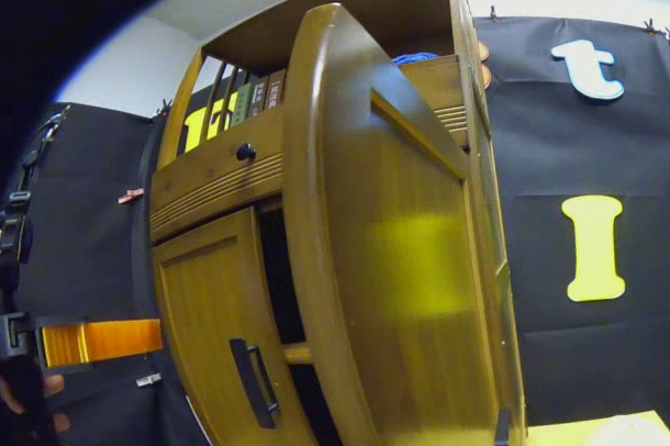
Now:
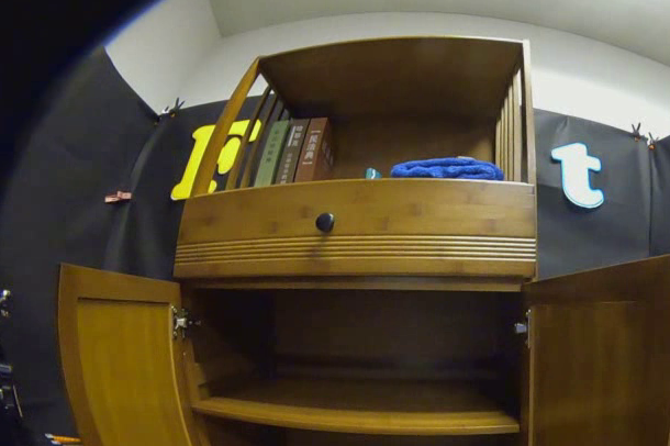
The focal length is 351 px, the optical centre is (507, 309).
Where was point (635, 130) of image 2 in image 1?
[648, 25]
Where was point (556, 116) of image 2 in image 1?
[552, 20]
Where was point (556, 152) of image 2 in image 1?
[556, 50]
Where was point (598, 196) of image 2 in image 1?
[616, 87]
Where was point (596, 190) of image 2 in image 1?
[614, 82]
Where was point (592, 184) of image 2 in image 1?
[607, 76]
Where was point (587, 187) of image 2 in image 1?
[601, 79]
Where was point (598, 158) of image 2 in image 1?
[608, 52]
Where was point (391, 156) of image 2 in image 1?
hidden
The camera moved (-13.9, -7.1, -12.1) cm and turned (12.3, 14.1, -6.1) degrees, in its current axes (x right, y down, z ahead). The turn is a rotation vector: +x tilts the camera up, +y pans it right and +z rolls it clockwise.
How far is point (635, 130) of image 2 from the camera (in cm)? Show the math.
Match in image 1: (648, 25)
Lens distortion: too large to triangulate
Depth ~ 121.2 cm
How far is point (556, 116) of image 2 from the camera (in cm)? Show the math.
Match in image 1: (552, 20)
Lens distortion: too large to triangulate
Depth ~ 111.5 cm
